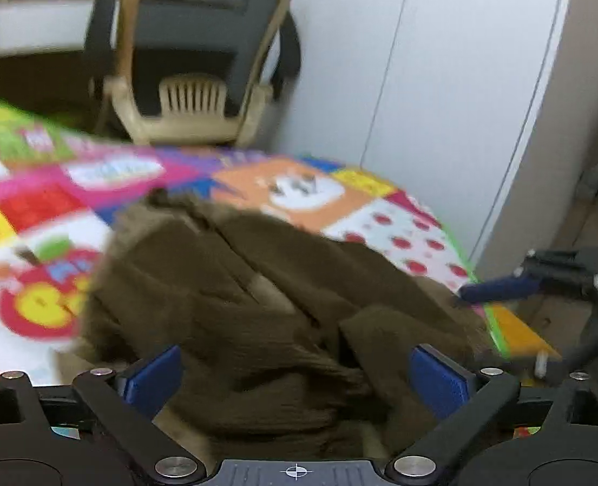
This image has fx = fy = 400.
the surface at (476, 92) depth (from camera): 0.71 meters
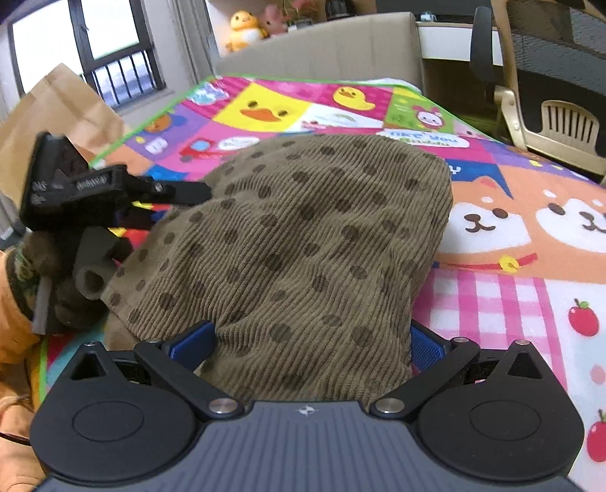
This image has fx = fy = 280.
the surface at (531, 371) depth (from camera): 0.06 meters
